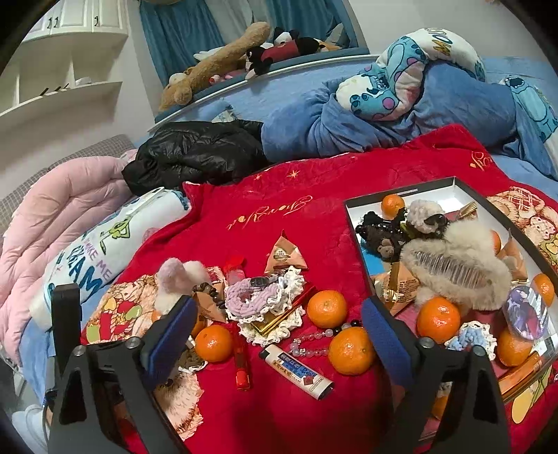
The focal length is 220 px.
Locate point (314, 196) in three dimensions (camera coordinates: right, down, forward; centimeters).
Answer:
(7.7, -8.8, 45.4)

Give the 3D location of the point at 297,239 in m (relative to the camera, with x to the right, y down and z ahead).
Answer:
(0.030, 0.003, 0.337)

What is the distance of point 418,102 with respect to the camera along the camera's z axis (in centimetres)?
44.4

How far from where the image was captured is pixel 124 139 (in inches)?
47.88

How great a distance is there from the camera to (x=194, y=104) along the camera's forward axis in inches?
42.58

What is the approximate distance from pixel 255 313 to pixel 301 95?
29.53 inches

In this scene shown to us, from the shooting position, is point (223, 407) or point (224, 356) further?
point (224, 356)

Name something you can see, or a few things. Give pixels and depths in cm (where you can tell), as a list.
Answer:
- black box (352, 223)
- lighter (296, 372): 15.3 cm

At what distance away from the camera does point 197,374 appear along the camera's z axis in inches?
7.25

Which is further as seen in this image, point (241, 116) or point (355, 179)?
point (241, 116)

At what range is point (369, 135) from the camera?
0.559 meters

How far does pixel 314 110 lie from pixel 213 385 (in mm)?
753

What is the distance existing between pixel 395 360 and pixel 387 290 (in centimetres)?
10.9

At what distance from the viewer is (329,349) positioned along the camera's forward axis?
153mm

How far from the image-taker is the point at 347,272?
0.247 m

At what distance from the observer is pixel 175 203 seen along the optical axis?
1.685 feet

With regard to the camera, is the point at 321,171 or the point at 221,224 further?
the point at 321,171

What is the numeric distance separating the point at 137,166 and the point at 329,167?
0.897 m
